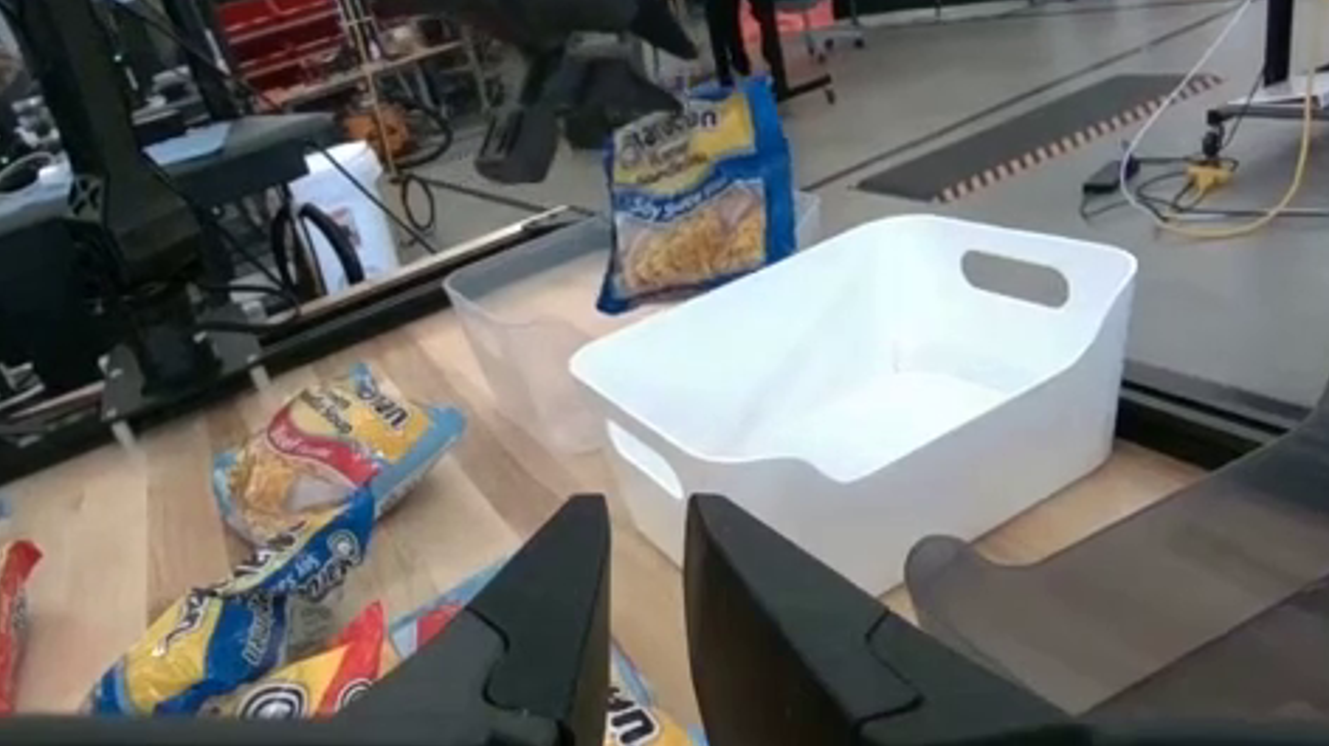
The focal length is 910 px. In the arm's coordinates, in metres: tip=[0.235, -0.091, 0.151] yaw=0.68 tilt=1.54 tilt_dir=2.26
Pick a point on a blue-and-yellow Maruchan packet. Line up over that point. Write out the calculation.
Blue-and-yellow Maruchan packet: at (691, 190)
Spot straight below the gripper: below the image
Error right in the image ≈ 0.047 m
Error up in the image ≈ 0.443 m
Image right, in the arm's axes = (cos(yaw), sin(yaw)) = (cos(0.68), sin(0.68)) = (0.778, 0.629)
Image up, in the arm's axes = (-sin(yaw), cos(yaw)) = (-0.629, 0.778)
Move = error right × image right + error up × image up = 0.047 × (0.778, 0.629) + 0.443 × (-0.629, 0.778) = (-0.242, 0.374) m
Target = tip + move = (0.235, -0.091) + (-0.242, 0.374) = (-0.007, 0.283) m
Length of the move = √((-0.242)² + 0.374²) = 0.445 m
Lined up before the move (within 0.02 m)? 0.445 ≥ 0.02, so no
